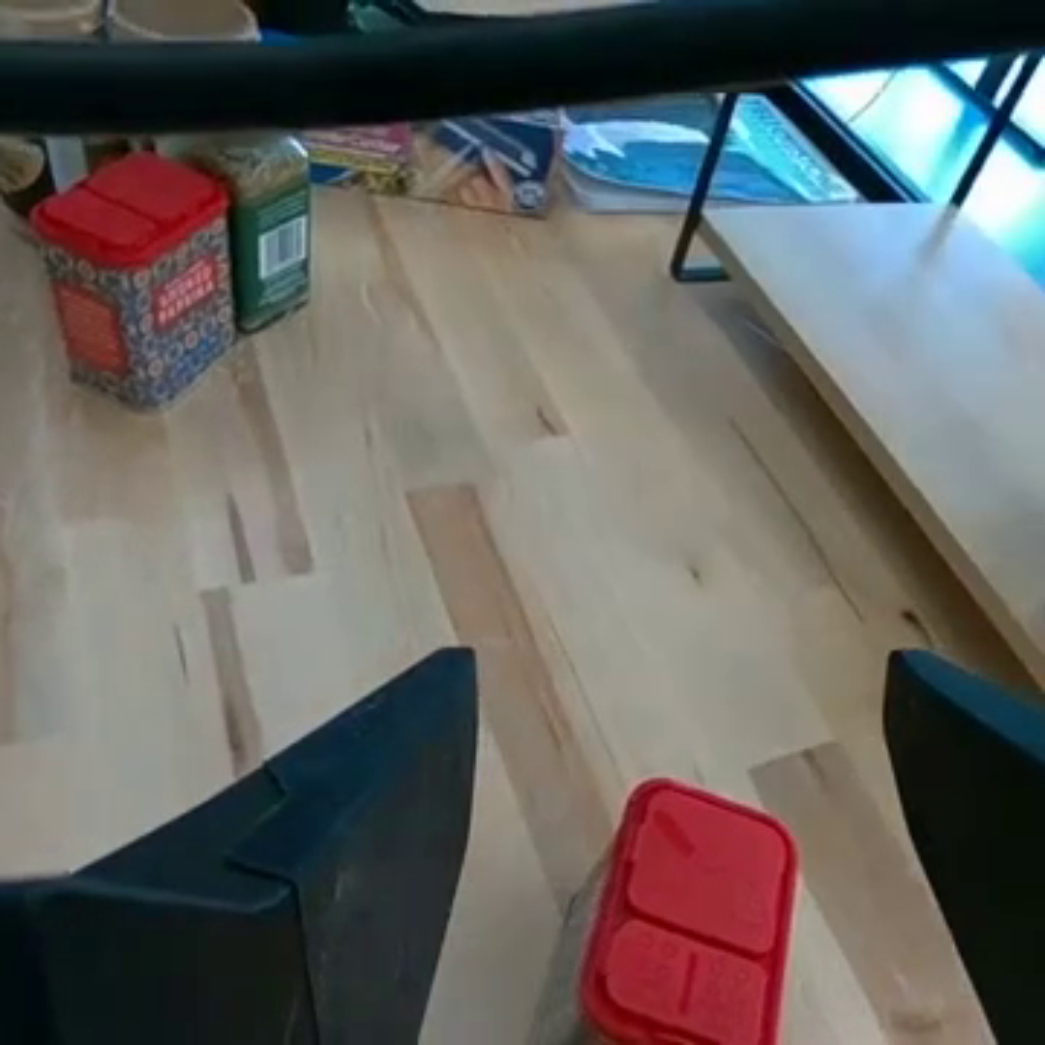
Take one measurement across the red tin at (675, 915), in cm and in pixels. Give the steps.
True size ≈ 4.9 cm
Edge pixels: (597, 906), (790, 930)
Apparent size = √((790 - 597)² + (930 - 906)²) = 194 px
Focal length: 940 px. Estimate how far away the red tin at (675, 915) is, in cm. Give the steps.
Depth = focal length × true size / apparent size = 940 × 4.9 / 194 = 23.7 cm
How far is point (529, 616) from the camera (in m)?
0.377
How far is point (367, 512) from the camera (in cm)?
39.3
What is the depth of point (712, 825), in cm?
24.6
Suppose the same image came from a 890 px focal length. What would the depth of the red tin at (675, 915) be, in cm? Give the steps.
Depth = focal length × true size / apparent size = 890 × 4.9 / 194 = 22.5 cm
